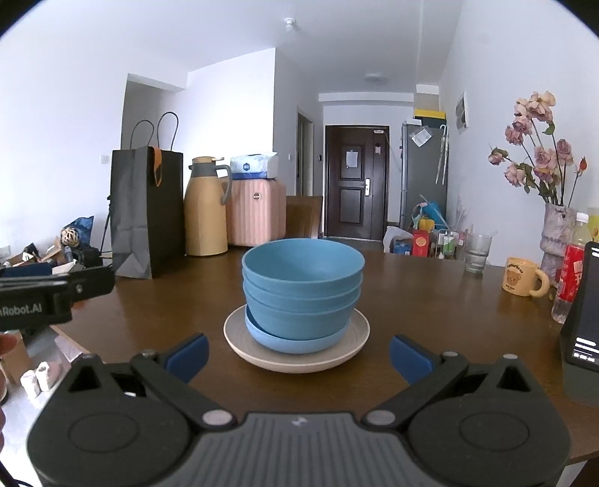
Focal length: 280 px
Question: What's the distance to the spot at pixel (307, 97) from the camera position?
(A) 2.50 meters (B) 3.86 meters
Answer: (B) 3.86 meters

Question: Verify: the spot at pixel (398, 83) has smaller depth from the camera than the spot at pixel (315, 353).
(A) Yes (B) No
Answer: (B) No

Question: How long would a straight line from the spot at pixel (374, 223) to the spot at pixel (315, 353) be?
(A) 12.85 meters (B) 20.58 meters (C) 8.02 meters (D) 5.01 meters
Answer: (D) 5.01 meters

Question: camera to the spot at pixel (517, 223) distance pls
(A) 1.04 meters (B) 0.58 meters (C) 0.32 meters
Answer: (A) 1.04 meters

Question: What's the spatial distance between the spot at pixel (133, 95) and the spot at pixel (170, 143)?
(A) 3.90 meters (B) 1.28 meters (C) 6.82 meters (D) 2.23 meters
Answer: (B) 1.28 meters

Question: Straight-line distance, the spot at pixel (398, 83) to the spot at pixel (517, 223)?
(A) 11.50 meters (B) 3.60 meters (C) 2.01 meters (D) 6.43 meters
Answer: (B) 3.60 meters

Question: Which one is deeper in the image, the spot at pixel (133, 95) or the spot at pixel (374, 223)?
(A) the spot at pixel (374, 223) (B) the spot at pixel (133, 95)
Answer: (A) the spot at pixel (374, 223)

